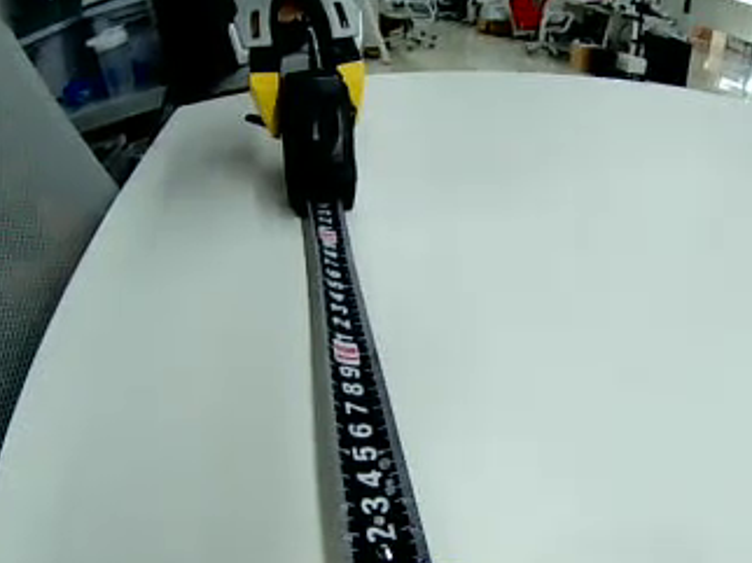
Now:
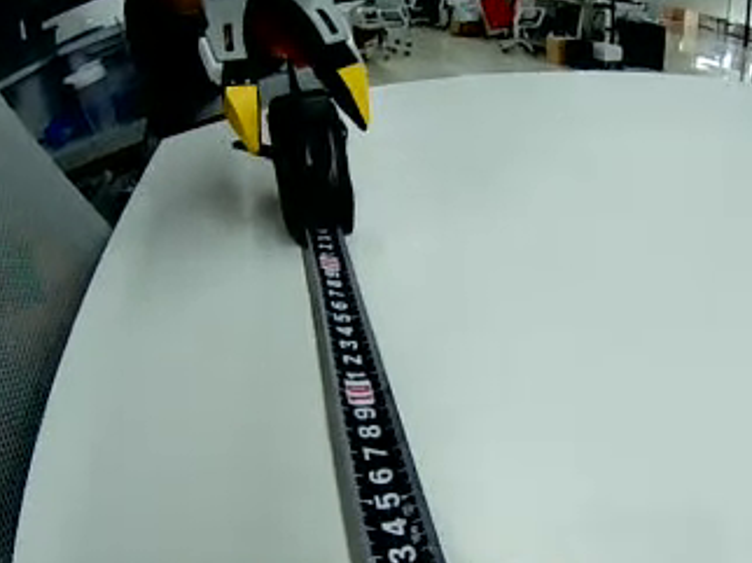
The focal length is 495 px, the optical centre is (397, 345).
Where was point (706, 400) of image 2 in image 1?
[687, 405]
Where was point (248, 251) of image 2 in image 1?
[251, 221]
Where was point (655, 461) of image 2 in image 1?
[629, 458]
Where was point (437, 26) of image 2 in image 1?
[464, 22]
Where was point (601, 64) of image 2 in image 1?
[624, 74]
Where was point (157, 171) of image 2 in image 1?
[169, 137]
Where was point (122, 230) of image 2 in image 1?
[129, 191]
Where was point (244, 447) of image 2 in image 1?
[225, 406]
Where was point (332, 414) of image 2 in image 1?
[318, 372]
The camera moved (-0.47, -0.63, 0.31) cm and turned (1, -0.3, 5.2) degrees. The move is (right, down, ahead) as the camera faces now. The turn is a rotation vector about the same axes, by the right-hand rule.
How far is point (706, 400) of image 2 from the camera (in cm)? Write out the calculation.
Same point in image 1: (687, 405)
Lens distortion: too large to triangulate
Estimated depth ≈ 18.2 cm
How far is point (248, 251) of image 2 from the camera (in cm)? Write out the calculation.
Same point in image 1: (251, 221)
Lens distortion: too large to triangulate
Estimated depth ≈ 30.5 cm
